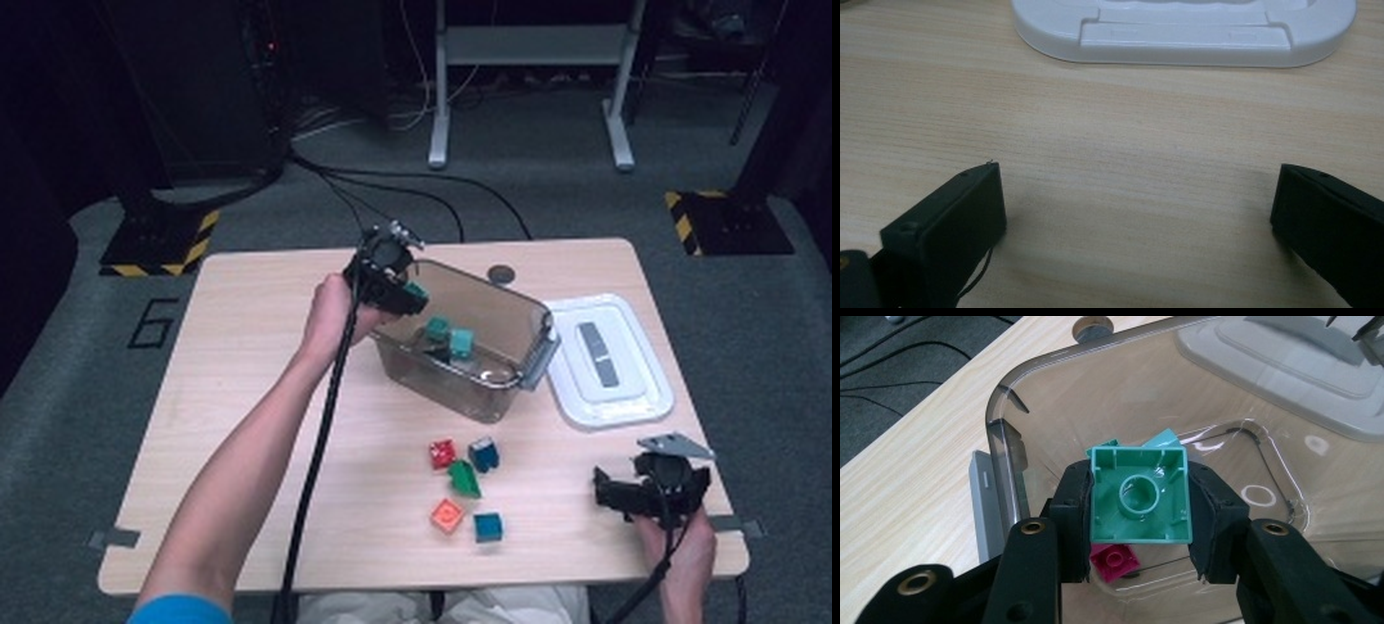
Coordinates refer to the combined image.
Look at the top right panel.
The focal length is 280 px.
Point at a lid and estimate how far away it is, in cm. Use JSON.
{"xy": [1187, 28], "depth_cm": 12.8}
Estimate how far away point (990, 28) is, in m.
0.143
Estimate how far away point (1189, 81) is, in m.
0.127
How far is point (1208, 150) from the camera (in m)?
0.110
